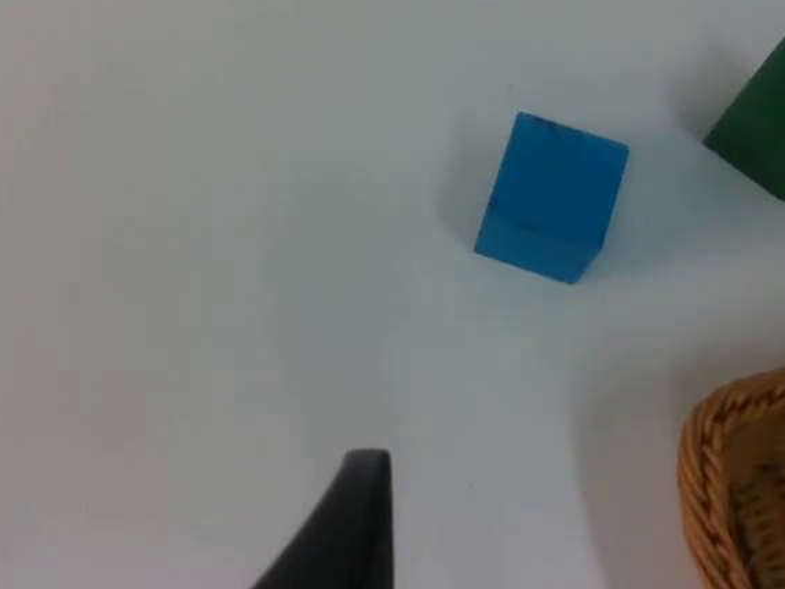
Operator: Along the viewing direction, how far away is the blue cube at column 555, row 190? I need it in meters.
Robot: 0.347 meters
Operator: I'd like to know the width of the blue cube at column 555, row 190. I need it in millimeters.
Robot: 48 millimeters
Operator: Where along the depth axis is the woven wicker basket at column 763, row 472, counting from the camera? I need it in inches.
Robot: 13.7 inches
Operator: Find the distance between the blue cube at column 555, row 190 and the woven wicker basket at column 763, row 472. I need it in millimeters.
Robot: 143 millimeters
